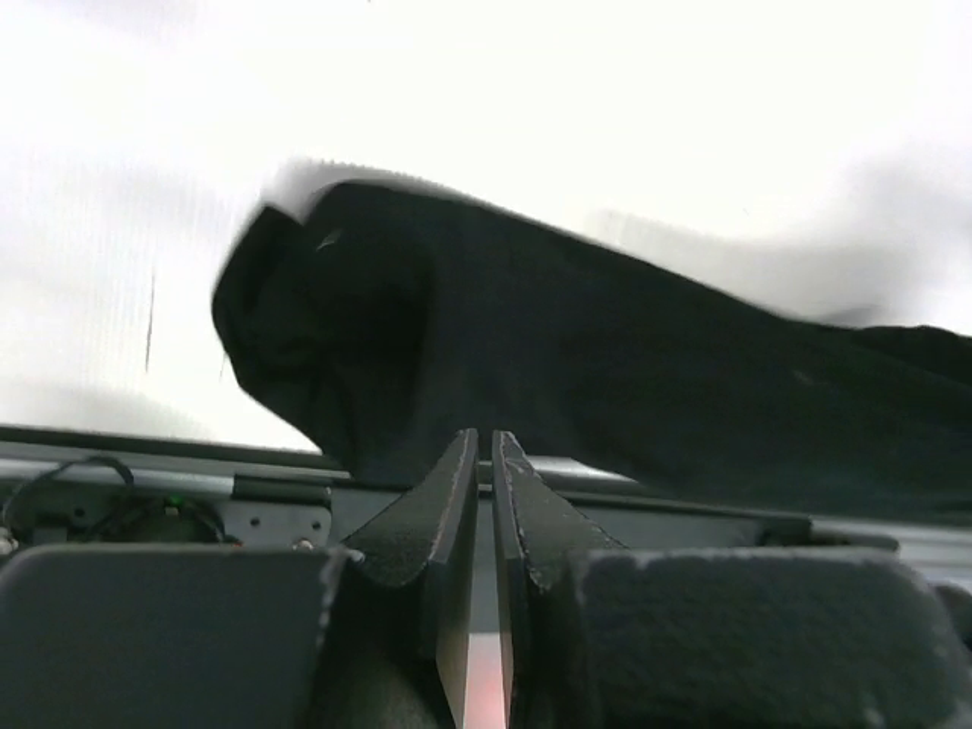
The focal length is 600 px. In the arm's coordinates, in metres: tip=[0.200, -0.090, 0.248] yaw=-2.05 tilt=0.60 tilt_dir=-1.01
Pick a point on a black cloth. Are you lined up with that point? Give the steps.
Black cloth: at (450, 315)
Spot straight below the gripper: (362, 268)
Gap right in the picture ≈ 0.050 m
Gap up in the picture ≈ -0.031 m
Picture right, in the arm's axes = (cos(yaw), sin(yaw)) = (cos(-2.05), sin(-2.05)) = (-0.461, -0.887)
Picture up, in the arm's axes = (-sin(yaw), cos(yaw)) = (0.887, -0.461)
Move = gap right · picture right + gap up · picture up = 0.050 · (-0.461, -0.887) + (-0.031) · (0.887, -0.461) = (-0.051, -0.030) m
Target = tip + move = (0.200, -0.090) + (-0.051, -0.030) = (0.149, -0.120) m
Distance to move = √((-0.051)² + (-0.030)²) = 0.059 m
Lined up (within 0.02 m)? 0.059 ≥ 0.02, so no
